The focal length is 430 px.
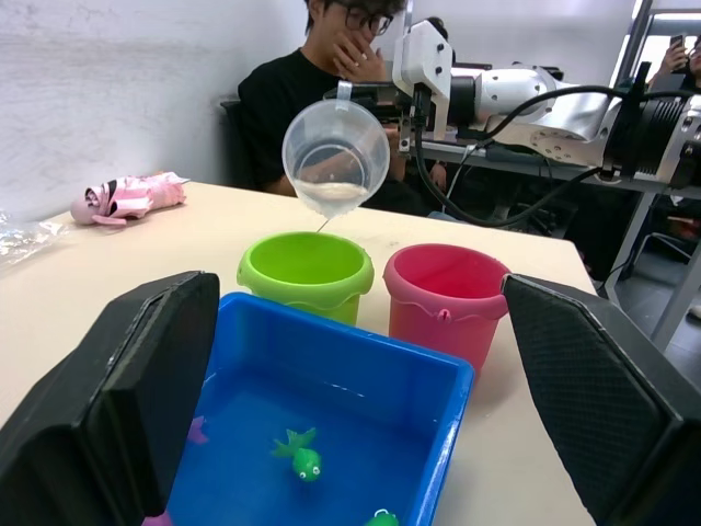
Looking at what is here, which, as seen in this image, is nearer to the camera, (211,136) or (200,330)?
(200,330)

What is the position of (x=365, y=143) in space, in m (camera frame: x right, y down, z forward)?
(0.016, -0.109, 0.385)

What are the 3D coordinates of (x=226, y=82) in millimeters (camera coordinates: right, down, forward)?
(-286, -432, 1013)

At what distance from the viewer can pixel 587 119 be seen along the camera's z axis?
0.341 metres

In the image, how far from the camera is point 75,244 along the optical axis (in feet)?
1.979

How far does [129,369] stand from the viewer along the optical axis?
6.0cm

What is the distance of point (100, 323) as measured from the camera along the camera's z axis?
68mm

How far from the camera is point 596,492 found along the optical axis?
68mm

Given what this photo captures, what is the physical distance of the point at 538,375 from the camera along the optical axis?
0.282ft

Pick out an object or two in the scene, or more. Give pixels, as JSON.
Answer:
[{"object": "person", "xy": [329, 76]}]

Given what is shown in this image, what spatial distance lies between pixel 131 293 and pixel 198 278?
1.4 centimetres

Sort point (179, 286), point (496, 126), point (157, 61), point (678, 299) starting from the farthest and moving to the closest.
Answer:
point (678, 299)
point (157, 61)
point (496, 126)
point (179, 286)

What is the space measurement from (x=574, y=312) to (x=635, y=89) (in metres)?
0.330

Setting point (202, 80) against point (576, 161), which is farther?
point (202, 80)

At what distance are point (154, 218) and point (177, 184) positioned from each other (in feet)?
0.251

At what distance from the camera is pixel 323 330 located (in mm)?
315

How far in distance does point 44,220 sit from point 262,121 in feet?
1.678

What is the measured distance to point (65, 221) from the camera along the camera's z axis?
26.50 inches
